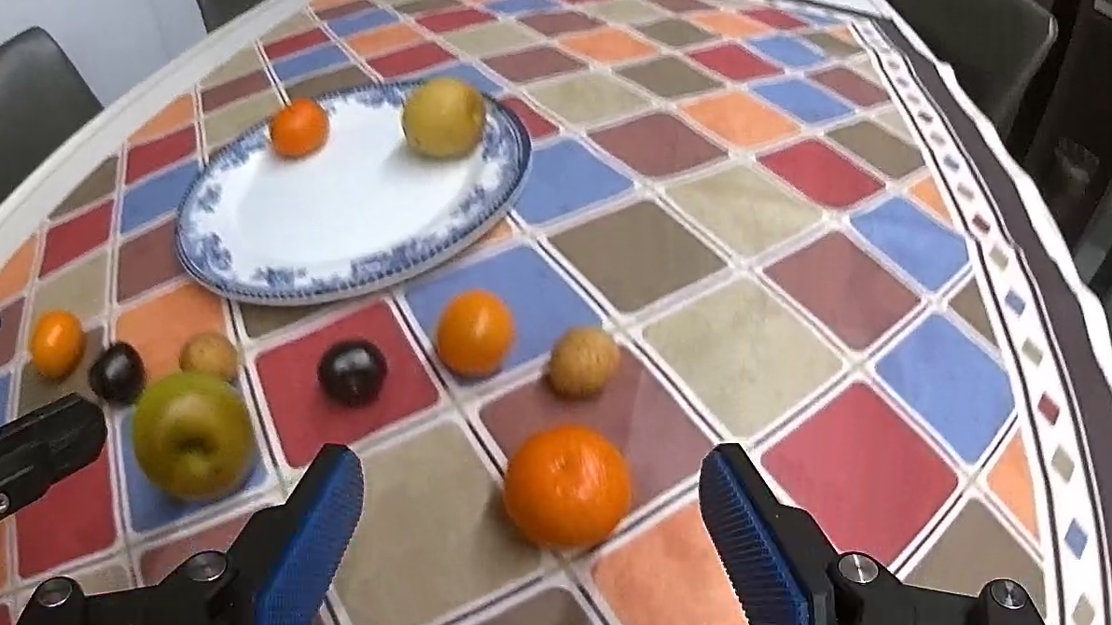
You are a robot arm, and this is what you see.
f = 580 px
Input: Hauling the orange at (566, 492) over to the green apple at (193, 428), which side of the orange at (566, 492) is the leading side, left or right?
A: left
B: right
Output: A
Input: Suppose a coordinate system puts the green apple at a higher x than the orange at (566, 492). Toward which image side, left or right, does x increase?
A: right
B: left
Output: B
